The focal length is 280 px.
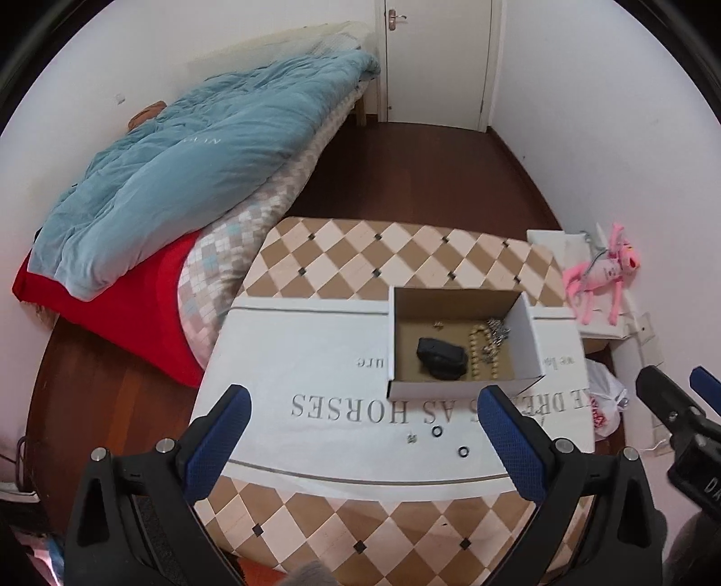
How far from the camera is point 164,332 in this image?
17.15 inches

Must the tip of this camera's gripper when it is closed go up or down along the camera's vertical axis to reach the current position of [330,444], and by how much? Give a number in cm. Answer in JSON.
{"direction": "down", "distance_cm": 12.9}

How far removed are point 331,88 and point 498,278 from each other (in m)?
0.966

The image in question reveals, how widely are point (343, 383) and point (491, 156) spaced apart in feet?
6.518

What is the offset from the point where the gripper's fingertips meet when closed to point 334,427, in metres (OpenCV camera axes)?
(-0.033, 0.111, 0.179)

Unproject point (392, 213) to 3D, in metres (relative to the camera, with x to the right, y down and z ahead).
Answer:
(0.143, -0.436, 1.243)

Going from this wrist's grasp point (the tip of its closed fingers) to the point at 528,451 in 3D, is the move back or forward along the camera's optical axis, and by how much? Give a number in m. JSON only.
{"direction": "back", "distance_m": 0.065}

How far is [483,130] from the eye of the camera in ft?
6.190

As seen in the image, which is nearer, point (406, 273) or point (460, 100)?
point (406, 273)

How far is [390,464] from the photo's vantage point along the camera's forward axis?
282mm

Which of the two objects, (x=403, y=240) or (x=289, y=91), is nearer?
(x=403, y=240)

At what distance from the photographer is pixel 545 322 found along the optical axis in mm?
374

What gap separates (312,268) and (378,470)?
1.055 feet

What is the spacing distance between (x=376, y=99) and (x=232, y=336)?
89.12 inches

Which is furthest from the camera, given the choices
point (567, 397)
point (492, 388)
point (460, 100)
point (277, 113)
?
point (460, 100)

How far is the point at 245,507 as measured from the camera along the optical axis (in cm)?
24.8

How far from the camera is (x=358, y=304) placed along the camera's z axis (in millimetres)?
407

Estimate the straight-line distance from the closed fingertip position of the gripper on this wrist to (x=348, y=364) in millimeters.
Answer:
229

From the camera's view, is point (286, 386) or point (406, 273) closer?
point (286, 386)

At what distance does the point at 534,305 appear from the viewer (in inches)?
15.45

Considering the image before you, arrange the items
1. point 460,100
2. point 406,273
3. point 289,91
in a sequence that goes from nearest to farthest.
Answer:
point 406,273 < point 289,91 < point 460,100

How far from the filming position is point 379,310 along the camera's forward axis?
40.0cm

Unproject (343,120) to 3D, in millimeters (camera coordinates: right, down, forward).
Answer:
(-88, -852, 1062)

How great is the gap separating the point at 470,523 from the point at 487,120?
2601 millimetres

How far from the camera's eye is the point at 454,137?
178.9cm

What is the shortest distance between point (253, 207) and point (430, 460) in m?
0.572

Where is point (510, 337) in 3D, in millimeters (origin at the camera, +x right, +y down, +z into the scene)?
(210, 44, 349)
